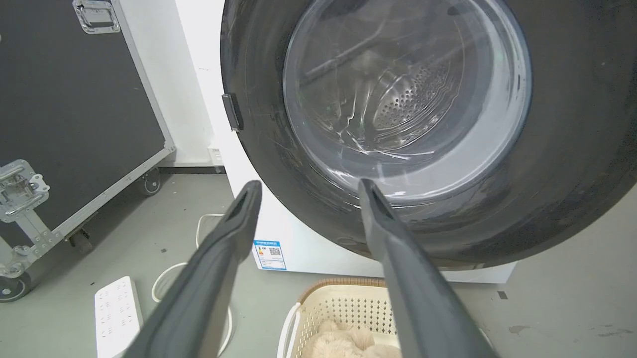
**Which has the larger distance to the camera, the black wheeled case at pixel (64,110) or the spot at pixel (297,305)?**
The black wheeled case at pixel (64,110) lies farther out.

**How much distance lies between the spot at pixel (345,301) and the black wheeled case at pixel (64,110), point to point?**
It's about 0.962m.

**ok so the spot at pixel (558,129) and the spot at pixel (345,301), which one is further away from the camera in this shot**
The farther one is the spot at pixel (345,301).

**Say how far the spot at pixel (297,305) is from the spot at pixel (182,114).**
I get 0.994m.

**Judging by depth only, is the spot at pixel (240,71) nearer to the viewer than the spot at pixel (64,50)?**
yes

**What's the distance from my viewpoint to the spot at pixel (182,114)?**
The depth is 1.074m.

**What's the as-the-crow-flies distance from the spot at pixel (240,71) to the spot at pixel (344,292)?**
I'd say 0.430m.

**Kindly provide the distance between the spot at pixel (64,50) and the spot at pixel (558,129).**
Approximately 1.189m.

